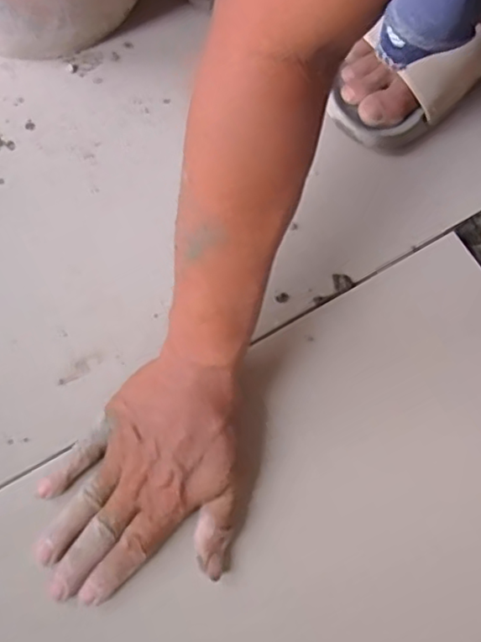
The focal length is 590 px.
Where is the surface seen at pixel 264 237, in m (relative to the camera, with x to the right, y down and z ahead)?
(0.013, -0.046, 0.316)

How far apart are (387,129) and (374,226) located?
8.3 centimetres

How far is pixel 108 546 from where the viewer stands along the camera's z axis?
39.3 centimetres

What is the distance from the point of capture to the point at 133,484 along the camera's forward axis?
0.394 m

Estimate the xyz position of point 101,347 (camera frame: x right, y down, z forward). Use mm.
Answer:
(-102, 17, 436)

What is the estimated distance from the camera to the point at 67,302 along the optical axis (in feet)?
1.445

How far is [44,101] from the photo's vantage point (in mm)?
471

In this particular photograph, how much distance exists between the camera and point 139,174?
1.534ft

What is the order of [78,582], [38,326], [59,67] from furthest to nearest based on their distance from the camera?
[59,67], [38,326], [78,582]

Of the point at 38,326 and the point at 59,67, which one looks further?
the point at 59,67

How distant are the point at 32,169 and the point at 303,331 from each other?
0.252m

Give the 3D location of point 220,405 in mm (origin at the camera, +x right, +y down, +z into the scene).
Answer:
(-14, 49, 383)

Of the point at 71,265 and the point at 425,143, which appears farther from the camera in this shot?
the point at 425,143

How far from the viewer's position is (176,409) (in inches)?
15.19

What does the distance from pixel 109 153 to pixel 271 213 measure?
0.731 ft

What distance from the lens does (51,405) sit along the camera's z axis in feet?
1.388

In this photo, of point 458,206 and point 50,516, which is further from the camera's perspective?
point 458,206

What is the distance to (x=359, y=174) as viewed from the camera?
480 millimetres

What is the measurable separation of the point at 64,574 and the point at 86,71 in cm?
38.1

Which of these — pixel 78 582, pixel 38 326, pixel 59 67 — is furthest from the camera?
pixel 59 67

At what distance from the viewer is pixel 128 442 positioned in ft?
1.305

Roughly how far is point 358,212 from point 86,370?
244 mm

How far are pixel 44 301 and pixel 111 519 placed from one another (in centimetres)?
15.6
